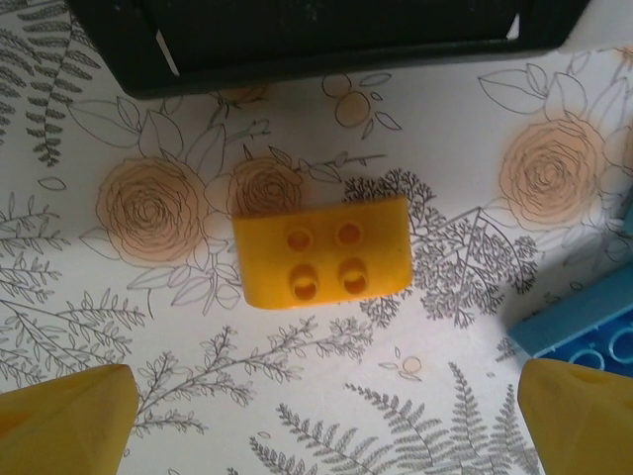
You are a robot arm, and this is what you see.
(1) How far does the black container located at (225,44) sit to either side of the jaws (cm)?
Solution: 2.6 centimetres to the left.
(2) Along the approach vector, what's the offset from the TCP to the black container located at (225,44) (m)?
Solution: Estimated 0.037 metres.
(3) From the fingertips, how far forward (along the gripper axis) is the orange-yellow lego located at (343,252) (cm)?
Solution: Roughly 4.1 centimetres ahead of the tips.
